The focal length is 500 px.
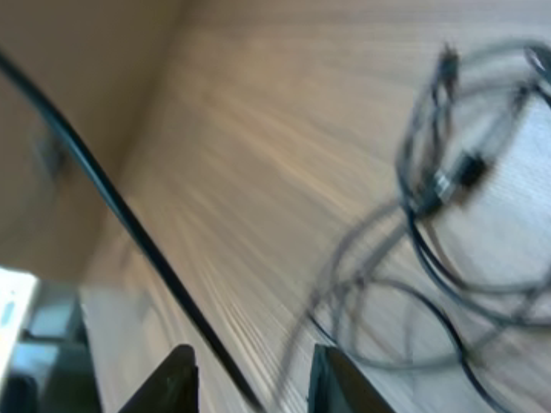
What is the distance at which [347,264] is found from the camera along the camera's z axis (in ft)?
1.107

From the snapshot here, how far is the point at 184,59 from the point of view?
2.340 feet

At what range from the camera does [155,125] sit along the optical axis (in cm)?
75.2

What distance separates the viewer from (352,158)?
1.168 feet

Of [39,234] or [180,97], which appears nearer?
[180,97]

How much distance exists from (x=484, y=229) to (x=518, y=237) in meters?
0.019

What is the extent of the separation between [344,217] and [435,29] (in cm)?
13.6

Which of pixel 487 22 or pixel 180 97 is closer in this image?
pixel 487 22

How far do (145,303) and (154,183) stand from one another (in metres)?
0.172

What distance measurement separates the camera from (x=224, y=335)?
1.472ft

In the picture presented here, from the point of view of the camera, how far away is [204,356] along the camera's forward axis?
1.541 feet

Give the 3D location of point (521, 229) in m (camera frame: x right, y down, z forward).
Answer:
(0.118, 0.011, 0.243)

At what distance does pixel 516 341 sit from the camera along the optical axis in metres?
0.233

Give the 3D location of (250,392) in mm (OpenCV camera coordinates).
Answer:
(-19, 145, 396)

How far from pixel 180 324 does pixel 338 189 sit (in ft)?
0.855

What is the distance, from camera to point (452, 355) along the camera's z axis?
0.851 feet

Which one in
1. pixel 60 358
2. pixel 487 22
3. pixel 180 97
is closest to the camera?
pixel 487 22

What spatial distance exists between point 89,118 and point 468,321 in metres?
0.718

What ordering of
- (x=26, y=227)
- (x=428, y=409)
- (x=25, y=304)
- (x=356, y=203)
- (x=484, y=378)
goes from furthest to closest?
1. (x=25, y=304)
2. (x=26, y=227)
3. (x=356, y=203)
4. (x=428, y=409)
5. (x=484, y=378)

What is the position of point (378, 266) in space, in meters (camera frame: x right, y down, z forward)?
(0.064, 0.037, 0.313)

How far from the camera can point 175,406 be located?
0.074m

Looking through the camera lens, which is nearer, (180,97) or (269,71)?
(269,71)

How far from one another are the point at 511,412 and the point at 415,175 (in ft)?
0.447
